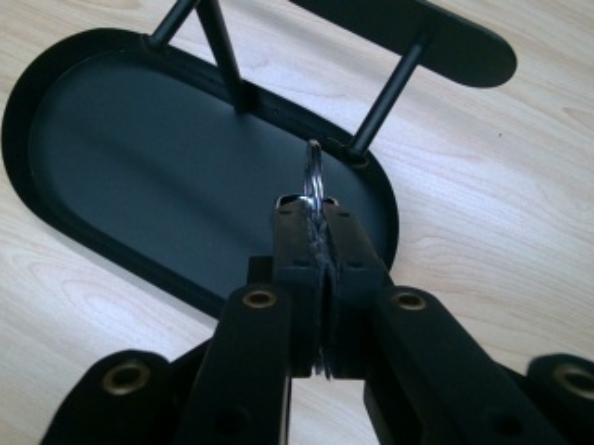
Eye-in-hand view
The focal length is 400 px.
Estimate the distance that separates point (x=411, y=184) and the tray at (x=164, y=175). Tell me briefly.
Just about 18.6 centimeters.

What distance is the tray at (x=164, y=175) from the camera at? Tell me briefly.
Estimated at 30.3 centimeters.

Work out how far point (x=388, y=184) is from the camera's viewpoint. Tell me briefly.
It's 28.3 centimeters away.

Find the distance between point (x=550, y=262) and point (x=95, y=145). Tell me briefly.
Somewhere around 35.0 centimeters.

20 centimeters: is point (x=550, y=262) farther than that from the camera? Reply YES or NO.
YES

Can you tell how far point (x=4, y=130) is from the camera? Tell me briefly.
Close to 28.1 centimeters.

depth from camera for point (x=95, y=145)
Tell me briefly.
About 30.6 centimeters.

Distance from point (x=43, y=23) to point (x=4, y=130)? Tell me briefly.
Looks like 10.5 centimeters.

